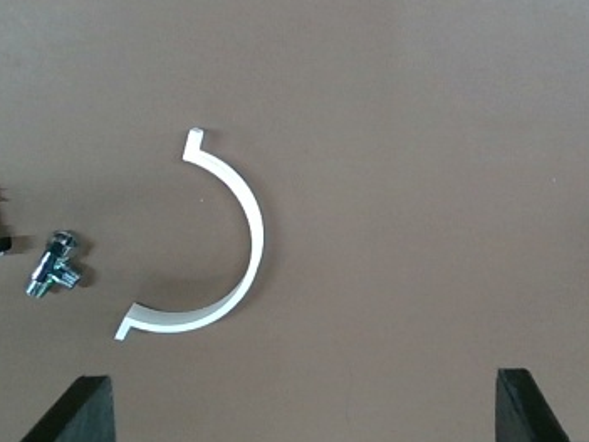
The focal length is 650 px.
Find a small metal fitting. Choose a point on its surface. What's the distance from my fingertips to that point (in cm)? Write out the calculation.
Where the fingertips would meet: at (308, 388), depth ≈ 16.4 cm
Small metal fitting: at (54, 269), depth ≈ 55.5 cm
Ahead = object depth − fingertip depth = 55.5 − 16.4 = 39.1 cm
Right of the fingertips ≈ -24.2 cm
Down from the fingertips ≈ 4.7 cm
Distance = √(ahead² + right² + down²) = √(39.1² + (-24.2)² + 4.7²) = 46.2 cm
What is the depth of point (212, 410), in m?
0.590
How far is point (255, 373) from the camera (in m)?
0.587
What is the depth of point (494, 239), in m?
0.575
